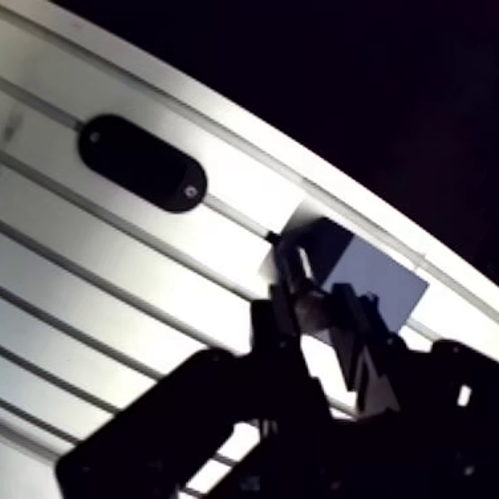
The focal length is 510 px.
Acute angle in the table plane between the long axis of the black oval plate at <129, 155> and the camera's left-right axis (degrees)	32
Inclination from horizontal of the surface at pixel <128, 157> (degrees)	7
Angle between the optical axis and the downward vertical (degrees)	17
